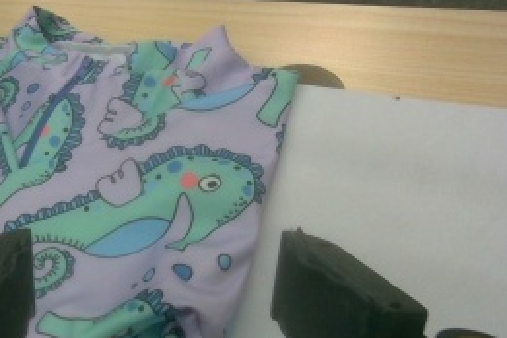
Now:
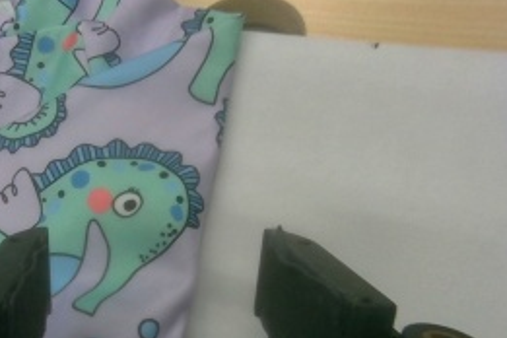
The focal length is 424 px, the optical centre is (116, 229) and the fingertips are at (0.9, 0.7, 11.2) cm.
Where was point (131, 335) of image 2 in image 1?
[211, 262]
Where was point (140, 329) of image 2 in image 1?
[218, 260]
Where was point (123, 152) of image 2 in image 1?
[206, 152]
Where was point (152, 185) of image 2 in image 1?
[228, 173]
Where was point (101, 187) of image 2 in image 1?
[191, 172]
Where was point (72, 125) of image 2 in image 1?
[169, 133]
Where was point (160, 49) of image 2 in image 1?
[236, 88]
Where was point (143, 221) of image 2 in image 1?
[221, 195]
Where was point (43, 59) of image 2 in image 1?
[147, 91]
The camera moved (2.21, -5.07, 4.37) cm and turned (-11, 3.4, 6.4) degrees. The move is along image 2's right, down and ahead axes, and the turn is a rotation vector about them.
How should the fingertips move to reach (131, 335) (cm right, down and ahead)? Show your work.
Same point in image 1: (211, 262)
Lens distortion: small
Corrected for the turn = (211, 262) rotated by (11, -3.4, -6.4) degrees = (184, 171)
Disparity in y = 171 − 335 = -164 px
Pixels from centre = 171 − 229 = -58 px
Depth = (focal length × move down − pixels from centre × move ahead) ÷ disparity = (424 × (-5.07) − (-58) × 4.37) ÷ (-164) = (-2149.68 − (-253.46)) ÷ (-164) = -1896.22 ÷ (-164) = 11.6 cm
Right of the camera = (x − centre x) × depth ÷ focal length = (131 − 116) × 11.6 ÷ 424 = 0.4 cm
Down from the camera = (y − centre y) × depth ÷ focal length = (335 − 229) × 11.6 ÷ 424 = 2.9 cm
From the fingertips = (right, down, depth) − fingertips = (0.4, 2.9, 11.6) − (0.9, 0.7, 11.2) = (-0.5, 2.2, 0.4) cm
If I closed now, would that point be between the fingertips? no
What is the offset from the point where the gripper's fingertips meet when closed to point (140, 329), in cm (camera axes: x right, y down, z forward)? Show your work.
Same point in image 1: (218, 260)
Lens distortion: small
Corrected for the turn = (218, 260) rotated by (11, -3.4, -6.4) degrees = (191, 168)
Disparity in y = 168 − 329 = -161 px
Pixels from centre = 168 − 229 = -61 px
Depth = (focal length × move down − pixels from centre × move ahead) ÷ disparity = (424 × (-5.07) − (-61) × 4.37) ÷ (-161) = (-2149.68 − (-266.57)) ÷ (-161) = -1883.11 ÷ (-161) = 11.7 cm
Right of the camera = (x − centre x) × depth ÷ focal length = (140 − 116) × 11.7 ÷ 424 = 0.7 cm
Down from the camera = (y − centre y) × depth ÷ focal length = (329 − 229) × 11.7 ÷ 424 = 2.8 cm
From the fingertips = (right, down, depth) − fingertips = (0.7, 2.8, 11.7) − (0.9, 0.7, 11.2) = (-0.2, 2.1, 0.5) cm
If I closed now, would that point be between the fingertips? no
